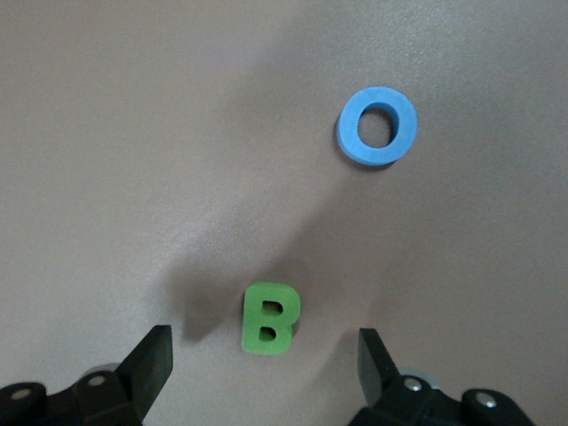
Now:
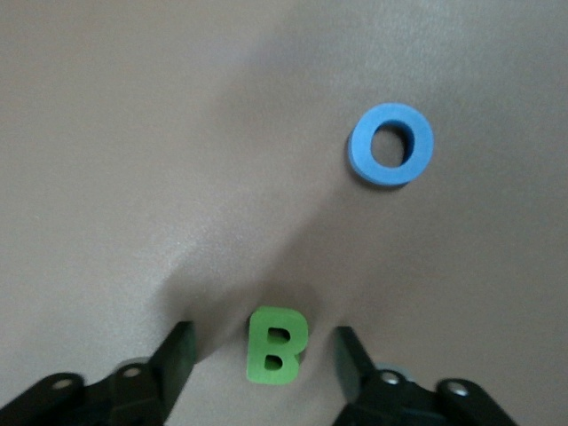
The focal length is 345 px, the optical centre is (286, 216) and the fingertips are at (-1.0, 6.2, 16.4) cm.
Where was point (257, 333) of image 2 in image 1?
[252, 306]
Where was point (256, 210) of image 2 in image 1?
[257, 196]
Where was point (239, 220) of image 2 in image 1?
[241, 207]
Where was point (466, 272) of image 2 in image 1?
[450, 247]
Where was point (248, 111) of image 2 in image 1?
[252, 104]
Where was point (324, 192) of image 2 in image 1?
[315, 172]
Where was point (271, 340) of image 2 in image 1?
[265, 312]
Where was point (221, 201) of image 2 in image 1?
[224, 190]
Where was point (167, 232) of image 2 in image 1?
[173, 224]
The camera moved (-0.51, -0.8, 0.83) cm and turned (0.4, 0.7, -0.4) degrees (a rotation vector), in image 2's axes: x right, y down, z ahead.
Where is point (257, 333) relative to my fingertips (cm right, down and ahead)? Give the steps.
Same point in image 1: (252, 306)
Lens distortion: small
Without the rotation = (252, 306) rotated by (-0.4, -0.7, 0.4) degrees = (247, 308)
Parallax in y = 308 - 333 = -25 px
Pixels from centre = 308 - 216 = 92 px
Depth = (focal length * move down - pixels from centre * move ahead) / parallax = (345 * (-0.8) - 92 * 0.83) / (-25) = (-276 - 76.36) / (-25) = -352.36 / (-25) = 14.1 cm
Right of the camera = (x - centre x) * depth / focal length = (257 - 286) * 14.1 / 345 = -1.2 cm
Down from the camera = (y - centre y) * depth / focal length = (333 - 216) * 14.1 / 345 = 4.8 cm
Offset = (right, down, depth) - fingertips = (-1.2, 4.8, 14.1) - (-1.0, 6.2, 16.4) = (-0.2, -1.4, -2.3) cm
If I closed now, would that point be between the fingertips? maybe
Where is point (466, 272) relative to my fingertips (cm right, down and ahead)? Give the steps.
Same point in image 1: (450, 247)
Lens distortion: small
Without the rotation = (450, 247) rotated by (-0.4, -0.7, 0.4) degrees = (445, 250)
Parallax in y = 250 - 272 = -22 px
Pixels from centre = 250 - 216 = 34 px
Depth = (focal length * move down - pixels from centre * move ahead) / parallax = (345 * (-0.8) - 34 * 0.83) / (-22) = (-276 - 28.22) / (-22) = -304.22 / (-22) = 13.8 cm
Right of the camera = (x - centre x) * depth / focal length = (466 - 286) * 13.8 / 345 = 7.2 cm
Down from the camera = (y - centre y) * depth / focal length = (272 - 216) * 13.8 / 345 = 2.2 cm
Offset = (right, down, depth) - fingertips = (7.2, 2.2, 13.8) - (-1.0, 6.2, 16.4) = (8.2, -4.0, -2.6) cm
If I closed now, would that point be between the fingertips? no
